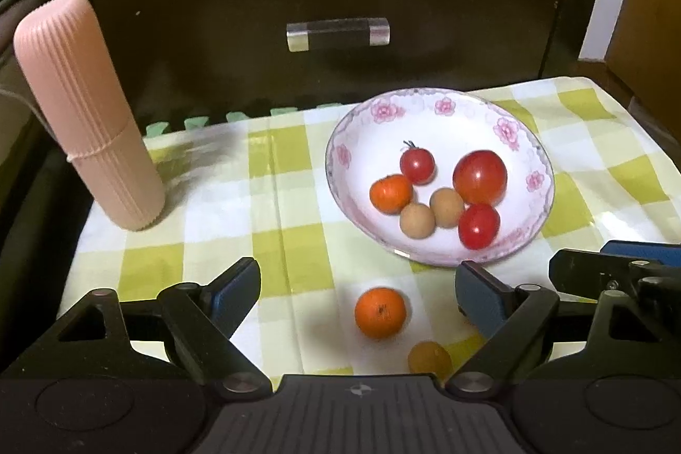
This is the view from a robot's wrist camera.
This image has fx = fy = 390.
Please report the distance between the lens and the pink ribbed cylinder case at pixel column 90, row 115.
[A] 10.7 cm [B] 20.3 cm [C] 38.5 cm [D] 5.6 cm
B
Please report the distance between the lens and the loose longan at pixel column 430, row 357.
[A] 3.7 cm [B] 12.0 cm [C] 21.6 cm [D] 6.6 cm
C
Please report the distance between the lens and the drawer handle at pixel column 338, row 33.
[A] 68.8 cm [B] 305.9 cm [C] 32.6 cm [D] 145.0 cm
C
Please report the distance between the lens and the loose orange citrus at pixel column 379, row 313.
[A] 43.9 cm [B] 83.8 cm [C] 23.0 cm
C
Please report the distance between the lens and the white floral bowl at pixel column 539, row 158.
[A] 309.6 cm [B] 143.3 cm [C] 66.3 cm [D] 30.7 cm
D
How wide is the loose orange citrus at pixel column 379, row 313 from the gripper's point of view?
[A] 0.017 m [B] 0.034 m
B
